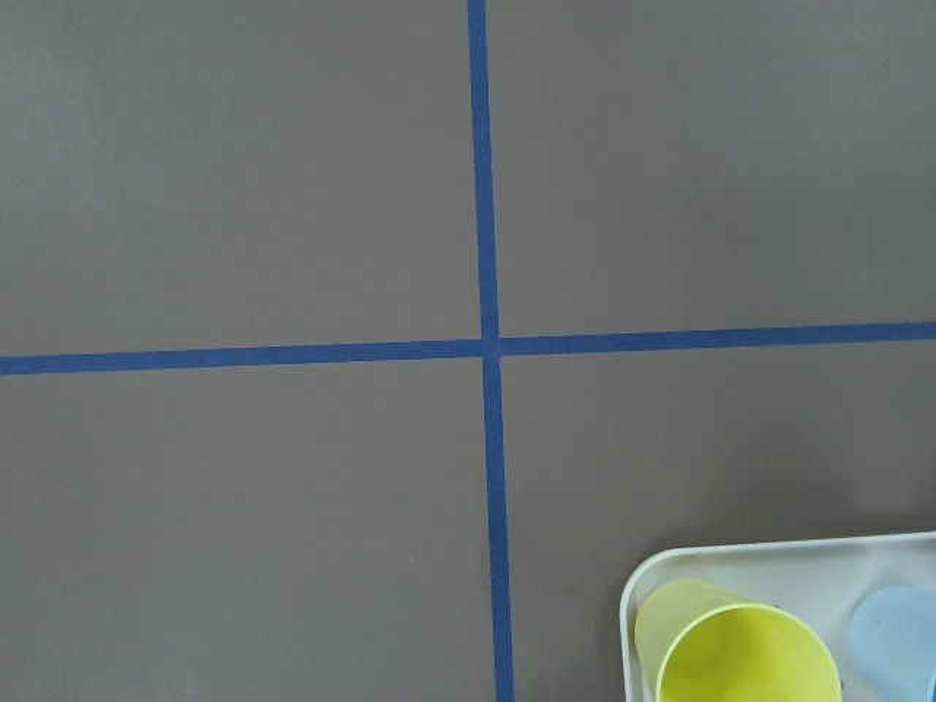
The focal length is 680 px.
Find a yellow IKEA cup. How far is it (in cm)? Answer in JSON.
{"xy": [712, 644], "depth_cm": 35.6}
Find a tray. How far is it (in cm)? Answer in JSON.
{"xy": [816, 578], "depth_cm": 36.2}
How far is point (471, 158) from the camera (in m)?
0.379
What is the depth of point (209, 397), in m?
0.370
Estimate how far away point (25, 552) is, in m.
0.364
